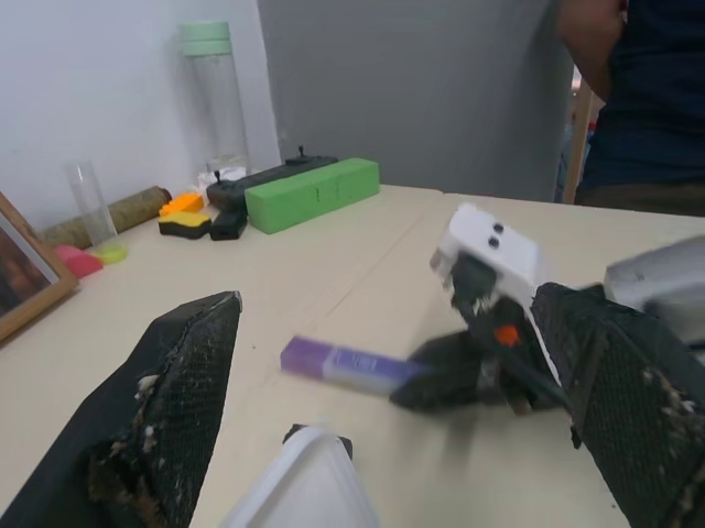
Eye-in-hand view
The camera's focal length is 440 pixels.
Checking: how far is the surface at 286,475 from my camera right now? approx. 14 cm
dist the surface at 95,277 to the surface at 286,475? approx. 48 cm
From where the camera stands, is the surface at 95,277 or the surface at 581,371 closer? the surface at 581,371
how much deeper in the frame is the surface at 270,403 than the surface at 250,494 approx. 18 cm
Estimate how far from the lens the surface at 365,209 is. approx. 65 cm
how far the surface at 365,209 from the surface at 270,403 approx. 39 cm
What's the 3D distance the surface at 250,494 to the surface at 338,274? approx. 34 cm
